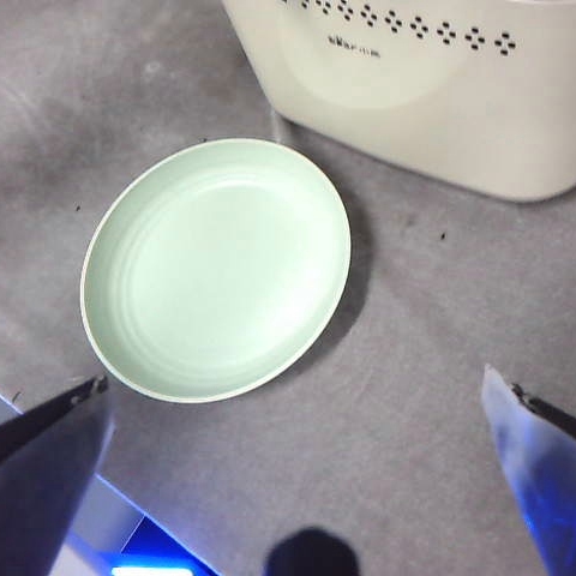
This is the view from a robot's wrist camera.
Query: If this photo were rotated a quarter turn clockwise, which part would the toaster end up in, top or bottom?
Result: bottom
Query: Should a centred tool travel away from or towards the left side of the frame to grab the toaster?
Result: away from
